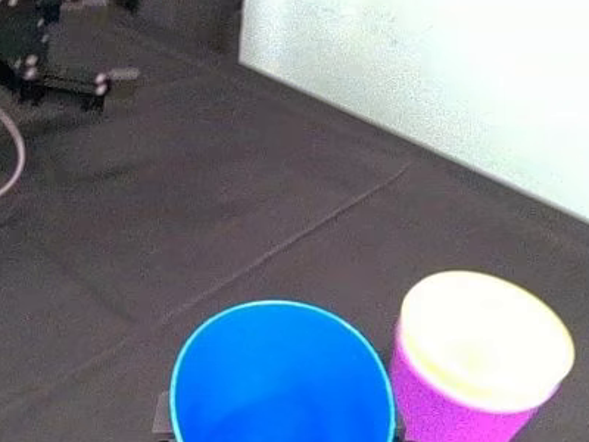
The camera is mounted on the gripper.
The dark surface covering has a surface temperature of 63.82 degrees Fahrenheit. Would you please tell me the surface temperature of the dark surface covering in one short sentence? The dark surface covering has a surface temperature of 63.82 degrees Fahrenheit.
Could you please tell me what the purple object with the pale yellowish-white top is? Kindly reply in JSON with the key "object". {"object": "cup"}
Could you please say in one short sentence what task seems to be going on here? The robot or gripper seems to be handling cups on a dark, cloth-like surface.
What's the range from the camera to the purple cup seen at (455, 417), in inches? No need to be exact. roughly 9 inches
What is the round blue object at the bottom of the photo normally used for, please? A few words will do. Holding drinks
